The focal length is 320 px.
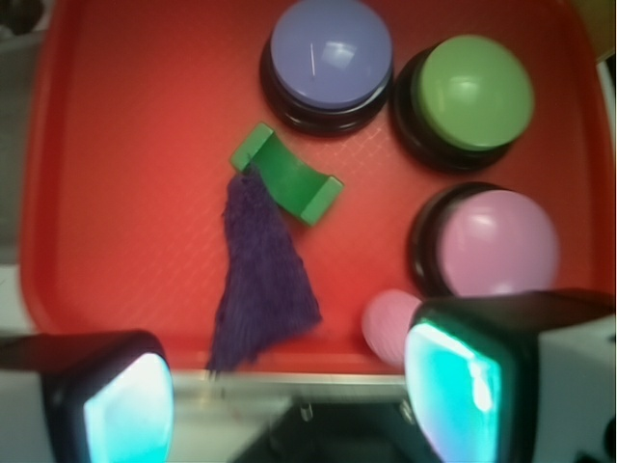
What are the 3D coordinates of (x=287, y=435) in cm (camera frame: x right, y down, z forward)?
(-0.3, 11.1, 17.3)

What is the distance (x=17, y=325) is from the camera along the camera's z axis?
198mm

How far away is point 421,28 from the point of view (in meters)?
0.216

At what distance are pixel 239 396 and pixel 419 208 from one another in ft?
0.538

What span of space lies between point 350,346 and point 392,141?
0.134 meters

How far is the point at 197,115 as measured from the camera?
0.686ft

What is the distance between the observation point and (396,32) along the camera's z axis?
215 millimetres

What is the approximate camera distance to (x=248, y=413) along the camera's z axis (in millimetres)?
192

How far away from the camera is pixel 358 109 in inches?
7.26

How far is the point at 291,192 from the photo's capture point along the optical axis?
194 mm

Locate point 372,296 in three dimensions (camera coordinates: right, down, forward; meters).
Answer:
(0.051, 0.039, 0.202)

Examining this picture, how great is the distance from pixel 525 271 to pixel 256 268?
0.152 m

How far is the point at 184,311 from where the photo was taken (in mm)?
200

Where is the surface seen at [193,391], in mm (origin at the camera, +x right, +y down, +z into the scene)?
(-61, 94, 189)

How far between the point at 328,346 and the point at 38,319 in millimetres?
179

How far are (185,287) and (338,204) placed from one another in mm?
112

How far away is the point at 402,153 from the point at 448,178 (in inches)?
1.38

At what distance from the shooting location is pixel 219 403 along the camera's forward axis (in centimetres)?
19.1
